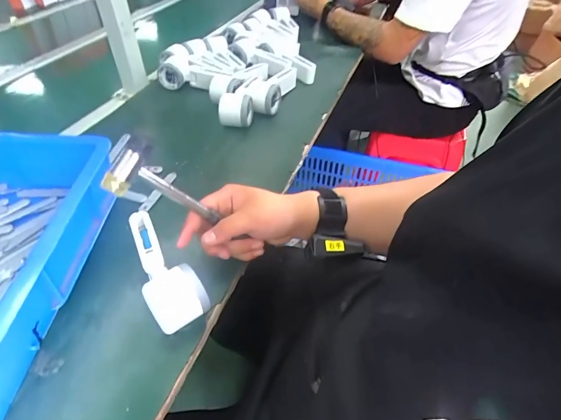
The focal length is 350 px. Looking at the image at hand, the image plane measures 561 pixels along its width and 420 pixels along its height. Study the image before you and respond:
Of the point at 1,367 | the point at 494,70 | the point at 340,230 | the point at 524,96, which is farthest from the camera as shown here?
the point at 524,96

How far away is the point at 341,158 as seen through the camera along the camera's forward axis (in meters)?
1.187

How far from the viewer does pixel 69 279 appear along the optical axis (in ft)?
1.304

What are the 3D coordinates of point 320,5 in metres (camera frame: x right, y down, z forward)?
(0.115, -0.609, 1.049)

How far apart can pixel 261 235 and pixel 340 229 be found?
0.349 feet

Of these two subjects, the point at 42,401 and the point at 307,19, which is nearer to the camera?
the point at 42,401

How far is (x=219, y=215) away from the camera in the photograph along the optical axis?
0.404 m

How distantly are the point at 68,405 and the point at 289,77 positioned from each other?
68.0cm

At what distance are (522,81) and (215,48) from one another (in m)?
2.152

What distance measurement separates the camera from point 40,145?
0.459m

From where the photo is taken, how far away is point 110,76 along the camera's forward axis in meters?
1.200

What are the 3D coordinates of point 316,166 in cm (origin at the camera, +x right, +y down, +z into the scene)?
(12.3, -15.1, 122.0)

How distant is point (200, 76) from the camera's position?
72.8 cm

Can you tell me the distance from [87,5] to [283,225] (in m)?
1.269

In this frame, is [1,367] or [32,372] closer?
[1,367]

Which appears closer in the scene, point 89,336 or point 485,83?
point 89,336

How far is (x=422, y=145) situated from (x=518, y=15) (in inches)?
15.58

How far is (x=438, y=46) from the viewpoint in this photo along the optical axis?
3.153ft

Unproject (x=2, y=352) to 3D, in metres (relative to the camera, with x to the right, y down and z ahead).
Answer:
(-0.257, 0.132, 0.306)

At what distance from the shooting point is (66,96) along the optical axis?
1291mm

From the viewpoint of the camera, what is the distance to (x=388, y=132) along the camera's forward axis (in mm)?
1150

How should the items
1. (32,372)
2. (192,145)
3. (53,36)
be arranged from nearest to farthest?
(32,372), (192,145), (53,36)

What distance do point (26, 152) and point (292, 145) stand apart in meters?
0.574
